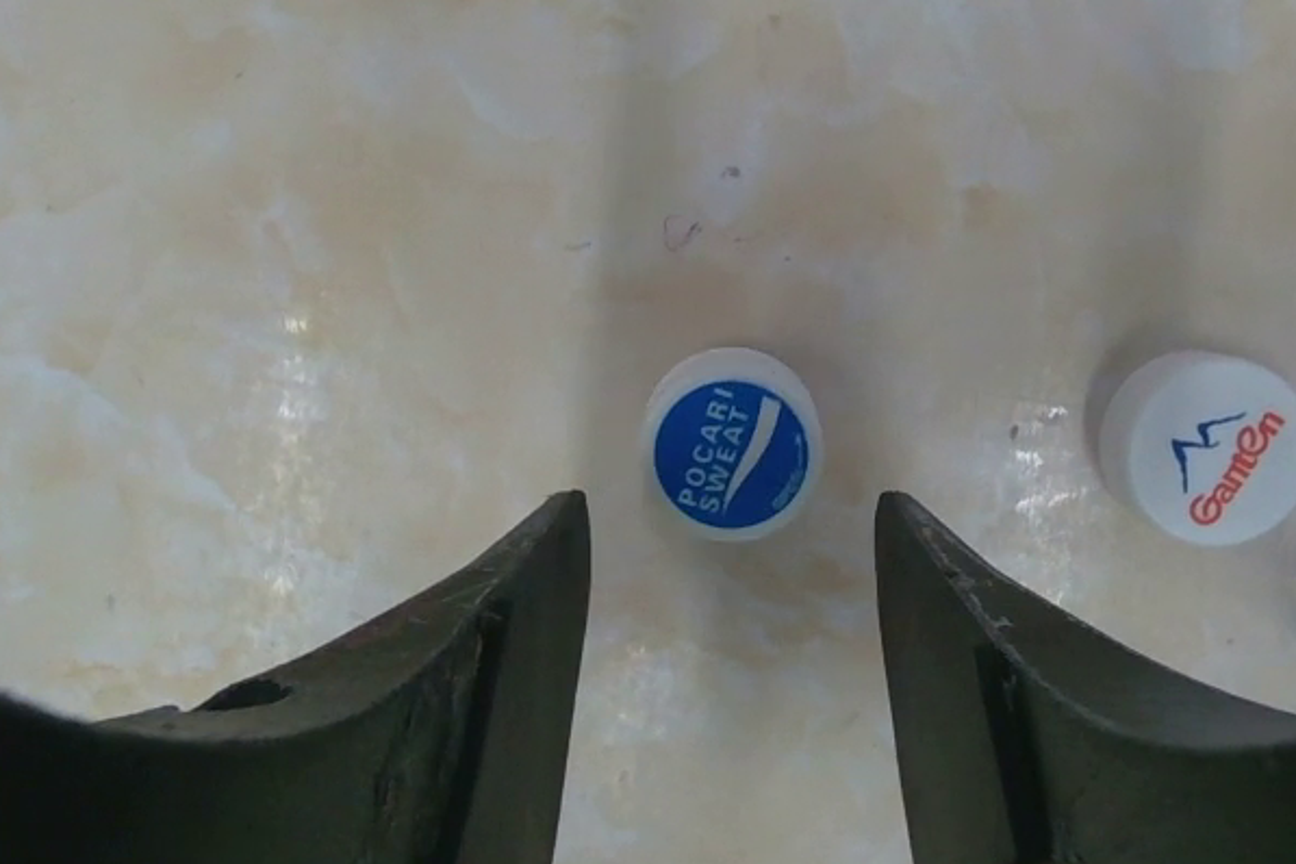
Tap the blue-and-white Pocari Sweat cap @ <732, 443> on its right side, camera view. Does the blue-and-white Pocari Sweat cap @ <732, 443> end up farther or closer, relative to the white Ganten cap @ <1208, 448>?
Farther.
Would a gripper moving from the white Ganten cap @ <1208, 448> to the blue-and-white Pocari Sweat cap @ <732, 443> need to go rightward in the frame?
No.
